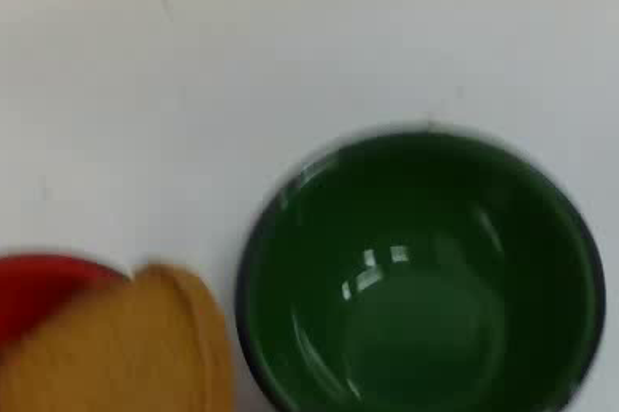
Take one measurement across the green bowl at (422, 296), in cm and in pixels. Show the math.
Physical span ≈ 15.4 cm
Edge pixels: (272, 198), (570, 402)
Apparent span = √((570 - 272)² + (402 - 198)²) = 361 px
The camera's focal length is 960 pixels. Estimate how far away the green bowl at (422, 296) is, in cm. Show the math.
Distance from the camera = focal length · physical span / apparent span = 960 · 15.4 / 361 = 41.0 cm
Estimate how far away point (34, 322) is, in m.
0.422
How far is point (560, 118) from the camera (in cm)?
49.5
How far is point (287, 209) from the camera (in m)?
0.420
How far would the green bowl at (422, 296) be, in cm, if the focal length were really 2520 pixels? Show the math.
Distance from the camera = focal length · physical span / apparent span = 2520 · 15.4 / 361 = 107.5 cm
